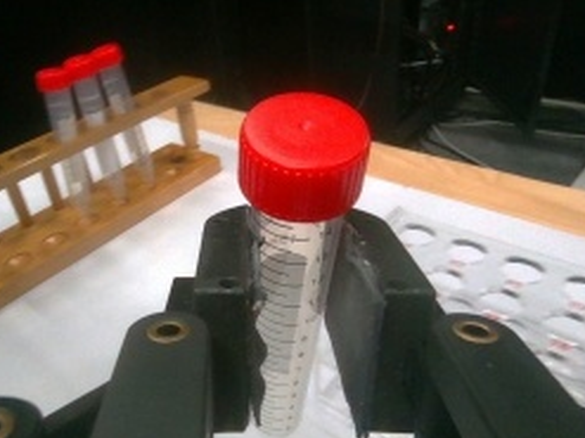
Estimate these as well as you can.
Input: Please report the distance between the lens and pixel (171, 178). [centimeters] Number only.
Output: 43.9
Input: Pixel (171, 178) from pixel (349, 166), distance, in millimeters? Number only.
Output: 390
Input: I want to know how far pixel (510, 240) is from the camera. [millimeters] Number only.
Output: 361
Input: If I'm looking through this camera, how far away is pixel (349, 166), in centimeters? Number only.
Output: 6.6
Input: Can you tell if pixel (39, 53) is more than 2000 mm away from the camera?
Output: No.
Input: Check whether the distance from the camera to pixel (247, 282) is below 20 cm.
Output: Yes.
